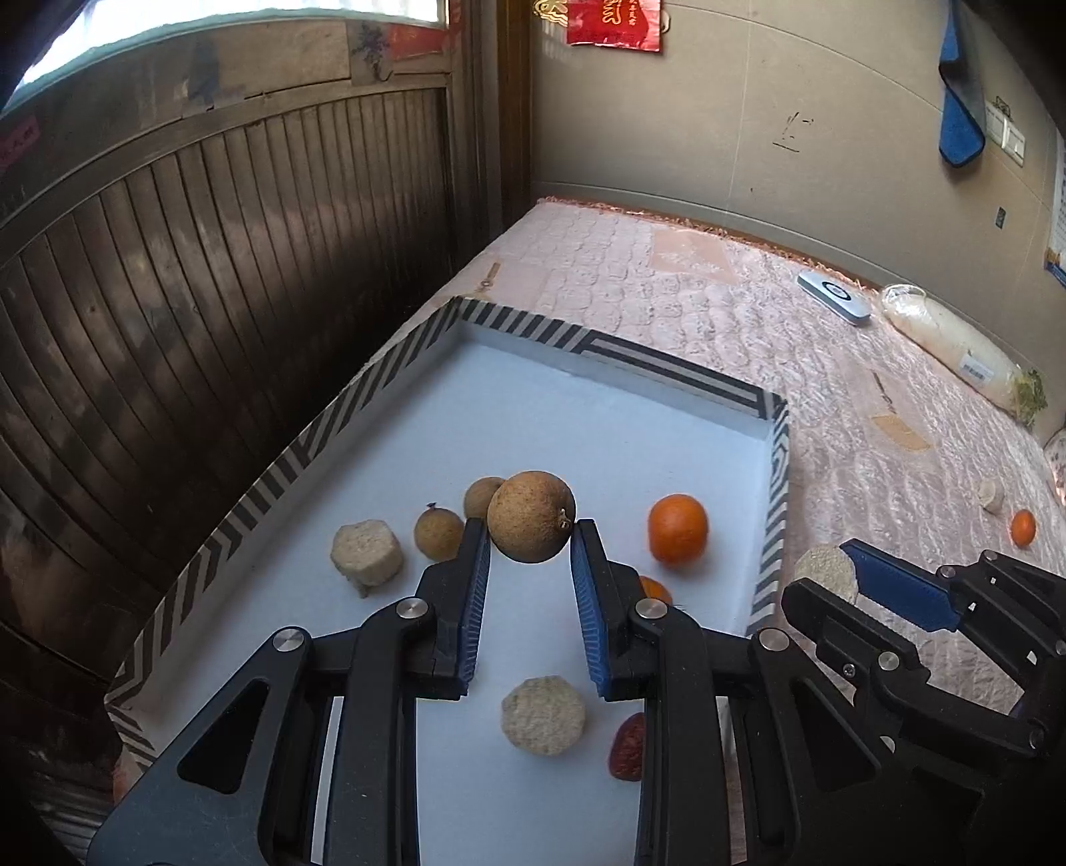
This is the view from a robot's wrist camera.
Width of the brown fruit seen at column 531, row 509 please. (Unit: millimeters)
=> 24
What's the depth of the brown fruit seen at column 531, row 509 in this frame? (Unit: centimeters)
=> 10.9
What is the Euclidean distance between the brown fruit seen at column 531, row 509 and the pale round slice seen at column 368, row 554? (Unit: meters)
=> 0.089
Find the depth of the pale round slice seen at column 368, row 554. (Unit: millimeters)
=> 158
